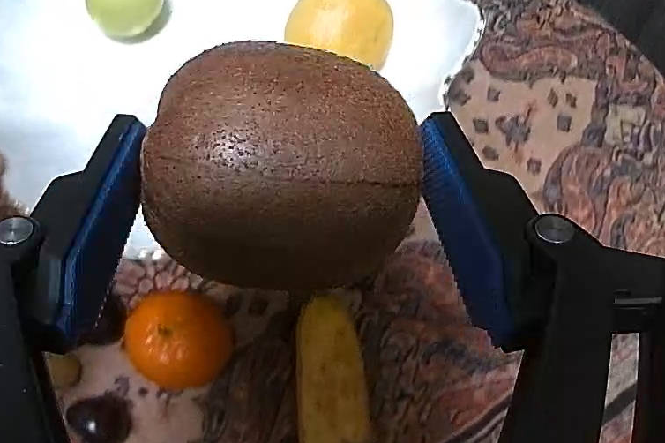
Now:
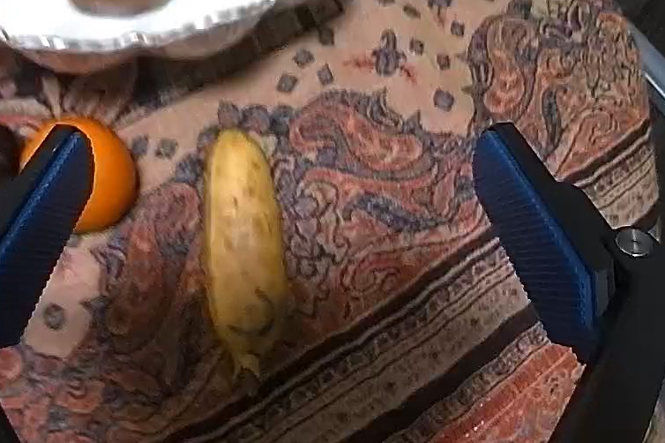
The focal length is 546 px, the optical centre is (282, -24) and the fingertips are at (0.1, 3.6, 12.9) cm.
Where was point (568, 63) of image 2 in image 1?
[638, 189]
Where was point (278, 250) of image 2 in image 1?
[363, 393]
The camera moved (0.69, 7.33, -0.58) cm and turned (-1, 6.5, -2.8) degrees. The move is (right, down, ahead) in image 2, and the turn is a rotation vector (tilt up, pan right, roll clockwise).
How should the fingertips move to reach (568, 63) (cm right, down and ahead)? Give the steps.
In image 1: (638, 189)
Lens distortion: too large to triangulate
Depth by eye: about 26.3 cm
Right of the camera: about 15.4 cm
Down from the camera: about 4.6 cm
From the fingertips = (right, down, depth) - fingertips = (15.4, 4.6, 26.3) - (0.1, 3.6, 12.9) = (15.3, 1.0, 13.4) cm
Is that point where the fingertips would close? no
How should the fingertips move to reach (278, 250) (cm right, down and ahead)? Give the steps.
In image 1: (363, 393)
Lens distortion: too large to triangulate
Depth by eye: about 18.2 cm
Right of the camera: about -0.2 cm
Down from the camera: about 10.0 cm
From the fingertips = (right, down, depth) - fingertips = (-0.2, 10.0, 18.2) - (0.1, 3.6, 12.9) = (-0.3, 6.4, 5.3) cm
Is that point where the fingertips would close? no
